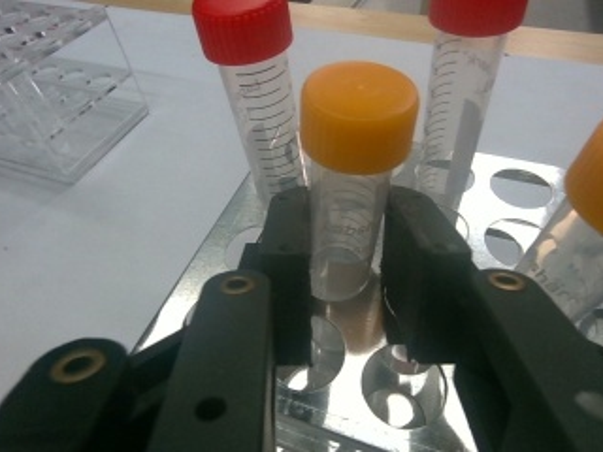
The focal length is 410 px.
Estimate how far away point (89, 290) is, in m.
0.199
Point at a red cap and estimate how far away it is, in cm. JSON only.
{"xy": [244, 32], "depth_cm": 8.3}
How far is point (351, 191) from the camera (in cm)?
8.5
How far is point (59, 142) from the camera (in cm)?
25.4
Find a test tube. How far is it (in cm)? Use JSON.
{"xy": [358, 93], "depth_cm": 7.6}
